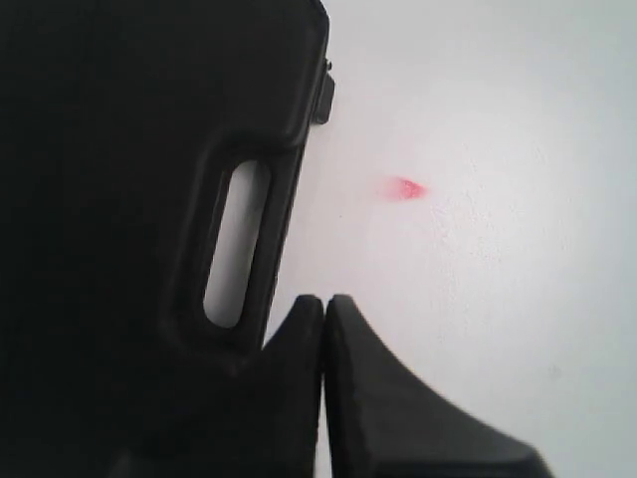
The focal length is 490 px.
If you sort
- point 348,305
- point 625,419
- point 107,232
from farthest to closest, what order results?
point 625,419 > point 107,232 > point 348,305

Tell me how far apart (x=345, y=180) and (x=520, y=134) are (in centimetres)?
10.9

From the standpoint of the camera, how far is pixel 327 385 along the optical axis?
0.340 feet

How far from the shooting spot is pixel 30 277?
23.8 centimetres

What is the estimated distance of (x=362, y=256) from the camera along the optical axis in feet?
0.968

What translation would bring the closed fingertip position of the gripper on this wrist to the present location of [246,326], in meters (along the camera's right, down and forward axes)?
(-0.039, 0.022, 0.135)

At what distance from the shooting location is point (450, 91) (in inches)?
11.82

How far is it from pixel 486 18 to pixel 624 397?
242mm

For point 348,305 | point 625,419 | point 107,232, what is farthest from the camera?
point 625,419

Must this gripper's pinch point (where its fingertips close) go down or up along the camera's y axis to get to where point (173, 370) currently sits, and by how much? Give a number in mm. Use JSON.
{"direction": "down", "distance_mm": 39}

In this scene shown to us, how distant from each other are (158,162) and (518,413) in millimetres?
248

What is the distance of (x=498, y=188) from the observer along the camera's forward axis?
0.298 m

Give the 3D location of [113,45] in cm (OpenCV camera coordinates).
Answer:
(-10.1, -8.6, 24.5)

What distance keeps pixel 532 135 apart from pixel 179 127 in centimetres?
20.7

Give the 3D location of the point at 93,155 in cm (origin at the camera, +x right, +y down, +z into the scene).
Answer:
(-11.0, -3.1, 24.2)

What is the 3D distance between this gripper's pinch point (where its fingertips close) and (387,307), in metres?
0.179

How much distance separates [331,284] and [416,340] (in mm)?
60

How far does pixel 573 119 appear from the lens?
30.0 centimetres

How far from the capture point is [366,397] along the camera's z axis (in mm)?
71

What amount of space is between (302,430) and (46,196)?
22.5 cm

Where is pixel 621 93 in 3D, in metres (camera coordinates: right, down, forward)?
(0.185, -0.077, 0.301)

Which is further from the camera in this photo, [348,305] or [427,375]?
[427,375]

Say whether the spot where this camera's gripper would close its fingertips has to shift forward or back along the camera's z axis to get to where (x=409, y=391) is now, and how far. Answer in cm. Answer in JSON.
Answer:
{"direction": "back", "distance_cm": 4.6}

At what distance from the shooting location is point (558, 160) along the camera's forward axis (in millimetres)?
299

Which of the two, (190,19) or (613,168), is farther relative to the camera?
(613,168)

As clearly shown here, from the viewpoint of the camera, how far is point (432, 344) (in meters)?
0.293

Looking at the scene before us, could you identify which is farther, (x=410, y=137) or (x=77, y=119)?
(x=410, y=137)
